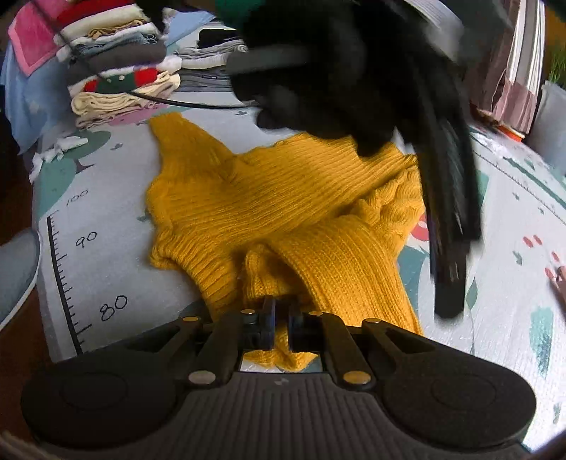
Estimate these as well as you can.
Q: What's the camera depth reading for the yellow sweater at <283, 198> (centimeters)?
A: 26.0 centimetres
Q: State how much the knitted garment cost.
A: Can't tell from the photo.
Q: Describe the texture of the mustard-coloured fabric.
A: It has a fine ribbed knit texture.
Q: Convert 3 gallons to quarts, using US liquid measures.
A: 3 US gallons is 12 quarts.
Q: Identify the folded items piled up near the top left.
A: They are stacks of folded cloth or clothes in various colours.
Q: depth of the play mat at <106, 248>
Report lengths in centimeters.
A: 21.8 centimetres
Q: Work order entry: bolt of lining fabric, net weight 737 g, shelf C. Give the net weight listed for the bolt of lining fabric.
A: 737 g
